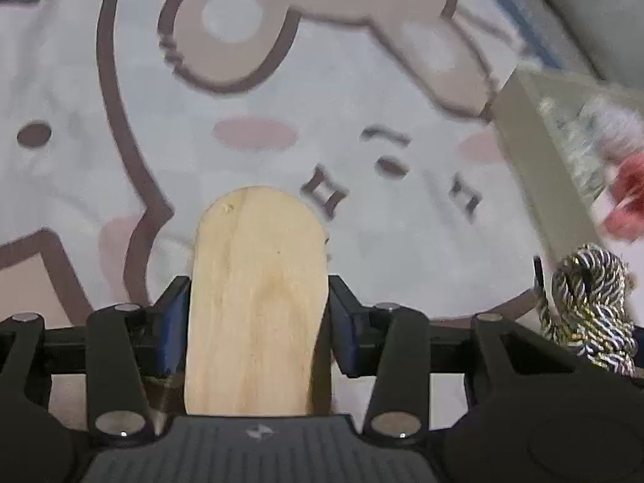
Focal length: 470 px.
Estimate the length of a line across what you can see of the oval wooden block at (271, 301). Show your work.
True size ~ 3.8 cm
Opposite edges: (190, 300), (326, 302)
Apparent size = sqrt((326 - 190)**2 + (302 - 300)**2) = 136 px
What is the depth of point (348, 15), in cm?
36.8
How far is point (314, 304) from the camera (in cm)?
12.9
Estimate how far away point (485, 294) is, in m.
0.24
